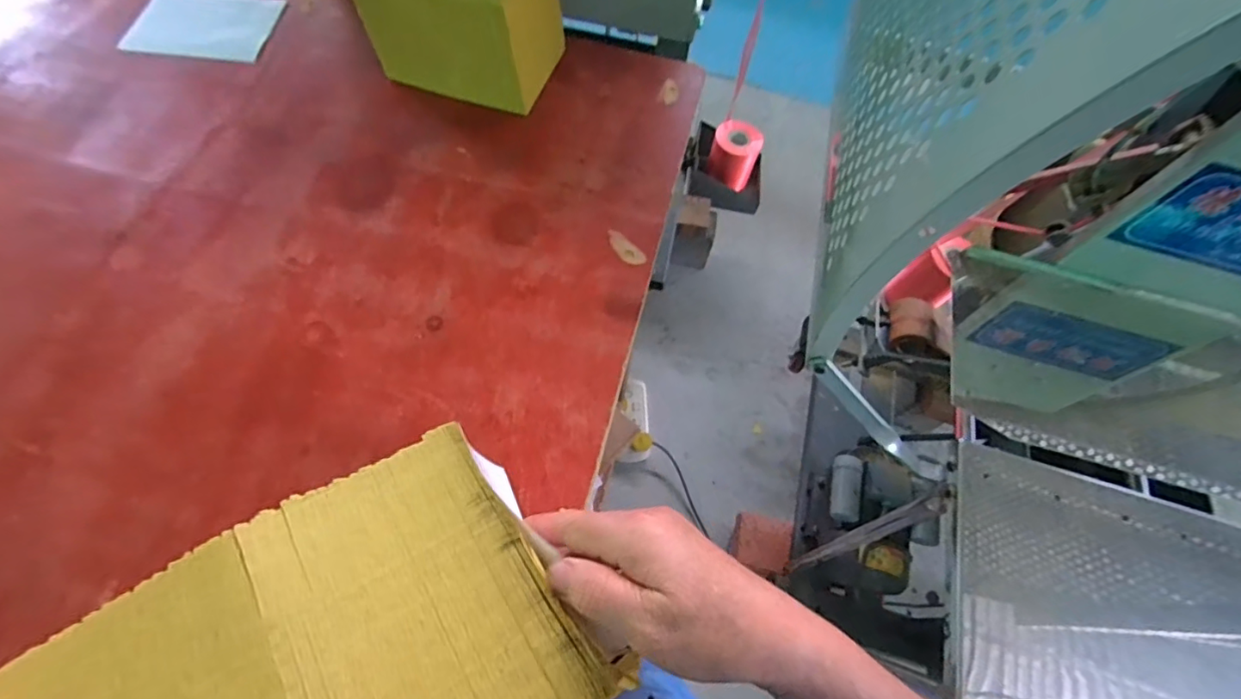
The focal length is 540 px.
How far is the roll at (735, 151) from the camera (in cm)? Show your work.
Edge pixels: (746, 121), (720, 182)
True span ≈ 17.2 cm
Span in the image = √((746 − 720)² + (182 − 121)²) = 66 px
Depth = focal length × true span / span in the image = 540 × 17.2 / 66 = 140.7 cm
